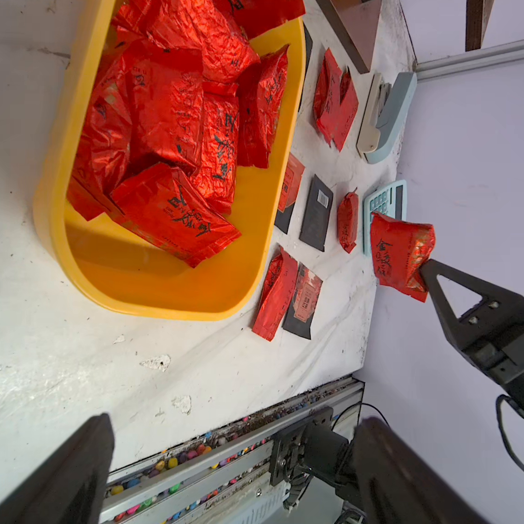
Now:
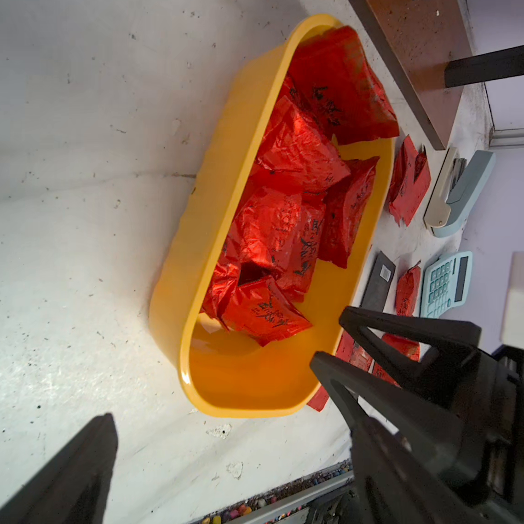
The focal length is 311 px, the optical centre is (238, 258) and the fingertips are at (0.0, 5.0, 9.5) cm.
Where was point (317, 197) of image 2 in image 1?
[227, 89]
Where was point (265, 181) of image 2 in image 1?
[157, 57]
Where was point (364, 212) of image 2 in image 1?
[280, 107]
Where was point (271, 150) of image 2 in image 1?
[158, 18]
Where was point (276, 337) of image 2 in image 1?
[206, 255]
